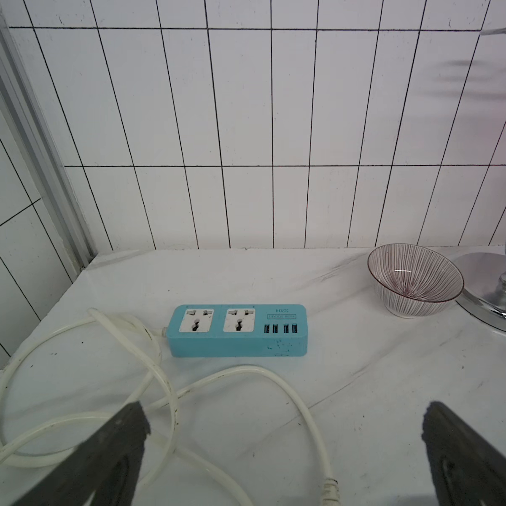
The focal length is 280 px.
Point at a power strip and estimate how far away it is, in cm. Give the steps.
Pixel: (210, 329)
Edge pixels: (166, 330), (307, 330)
Size in pixels = 307 − 166 = 141 px
Physical size ≈ 15.3 cm
Depth = focal length × physical size ÷ size in pixels = 280 × 15.3 ÷ 141 = 30.4 cm
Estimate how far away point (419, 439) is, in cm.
25.6
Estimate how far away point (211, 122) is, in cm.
39.3
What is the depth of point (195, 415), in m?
0.268
